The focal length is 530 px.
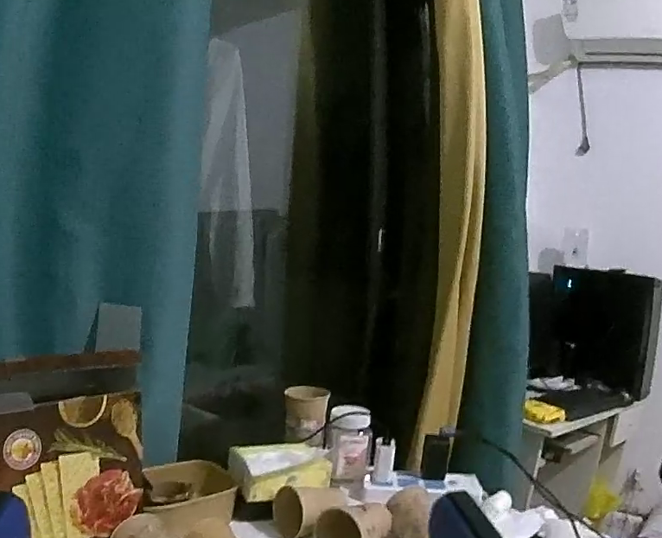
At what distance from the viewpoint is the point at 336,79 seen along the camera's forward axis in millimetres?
1503

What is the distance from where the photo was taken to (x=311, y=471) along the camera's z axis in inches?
28.02

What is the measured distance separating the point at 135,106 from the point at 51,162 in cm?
12.4

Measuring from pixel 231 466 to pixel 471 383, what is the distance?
79.8cm

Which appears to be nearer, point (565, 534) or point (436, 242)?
point (565, 534)

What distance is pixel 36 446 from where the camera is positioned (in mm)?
445

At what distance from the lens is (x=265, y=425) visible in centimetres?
153.9

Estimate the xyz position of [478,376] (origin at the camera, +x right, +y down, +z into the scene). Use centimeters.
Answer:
(38.6, 26.4, 132.1)

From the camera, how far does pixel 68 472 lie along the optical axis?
0.474 metres

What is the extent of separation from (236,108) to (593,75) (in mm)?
1775

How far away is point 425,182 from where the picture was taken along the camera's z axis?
1400 mm

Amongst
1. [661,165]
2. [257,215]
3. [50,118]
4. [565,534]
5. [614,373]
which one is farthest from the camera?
[661,165]

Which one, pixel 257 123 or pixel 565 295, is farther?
pixel 565 295

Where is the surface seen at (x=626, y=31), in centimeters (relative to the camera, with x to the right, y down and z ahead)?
(138.9, -110.6, 198.6)

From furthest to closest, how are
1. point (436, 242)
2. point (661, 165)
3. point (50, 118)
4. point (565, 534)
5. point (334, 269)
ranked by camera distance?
point (661, 165), point (334, 269), point (436, 242), point (565, 534), point (50, 118)

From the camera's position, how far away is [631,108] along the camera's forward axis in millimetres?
2100

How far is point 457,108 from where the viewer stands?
1.266 meters

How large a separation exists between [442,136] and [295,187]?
490 mm

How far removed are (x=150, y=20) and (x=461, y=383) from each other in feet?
3.610

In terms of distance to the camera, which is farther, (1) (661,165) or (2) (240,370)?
(1) (661,165)

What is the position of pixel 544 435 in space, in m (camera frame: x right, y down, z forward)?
(0.613, 0.434, 1.352)

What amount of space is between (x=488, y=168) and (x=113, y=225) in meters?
0.997

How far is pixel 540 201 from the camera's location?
2373 millimetres
